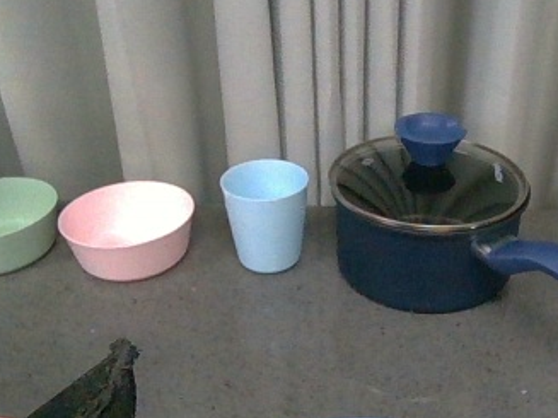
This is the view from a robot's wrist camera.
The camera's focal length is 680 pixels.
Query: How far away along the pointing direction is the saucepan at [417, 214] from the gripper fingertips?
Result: About 39.7 centimeters.
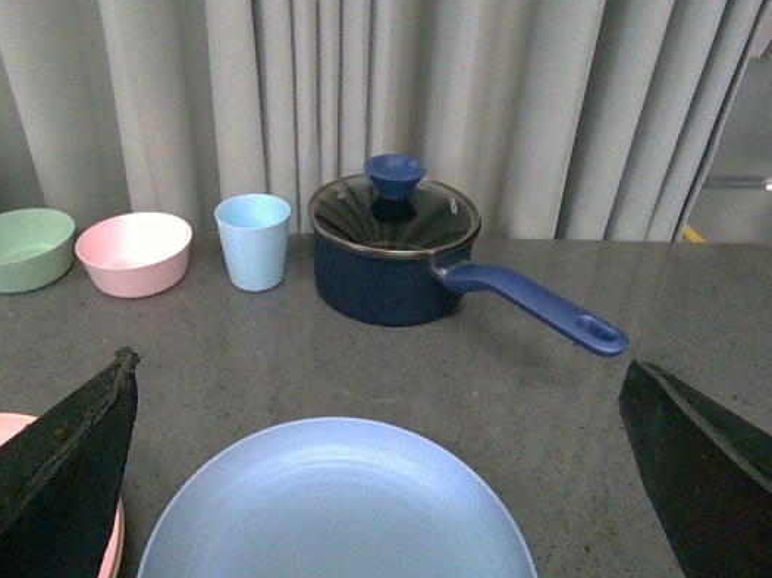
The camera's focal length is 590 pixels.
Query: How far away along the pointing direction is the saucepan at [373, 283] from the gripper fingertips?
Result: About 36.9 centimeters.
